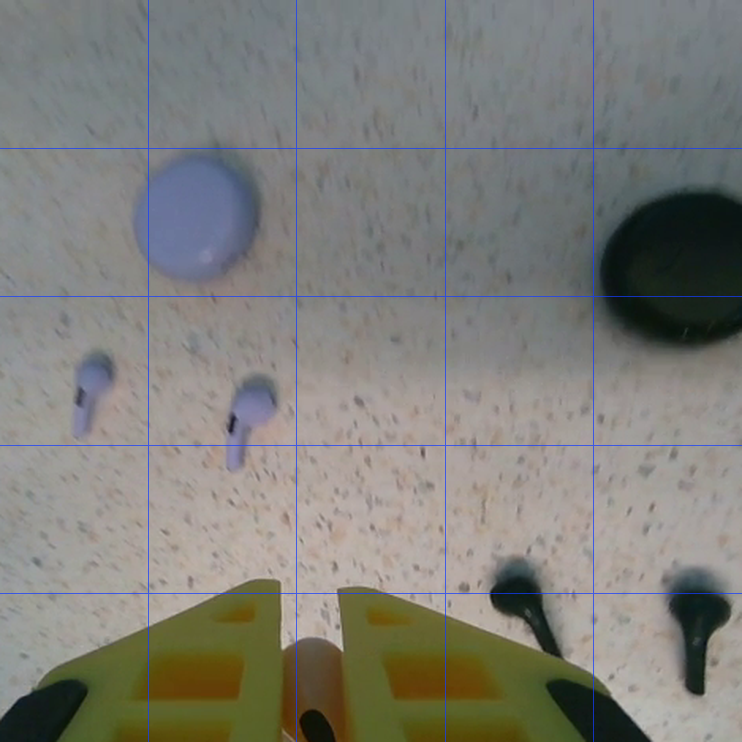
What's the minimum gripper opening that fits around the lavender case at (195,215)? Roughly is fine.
2 in
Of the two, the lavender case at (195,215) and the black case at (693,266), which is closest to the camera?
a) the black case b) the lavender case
a
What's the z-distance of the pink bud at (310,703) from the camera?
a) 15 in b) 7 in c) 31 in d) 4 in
d
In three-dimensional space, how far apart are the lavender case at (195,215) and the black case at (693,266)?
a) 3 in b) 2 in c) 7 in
c
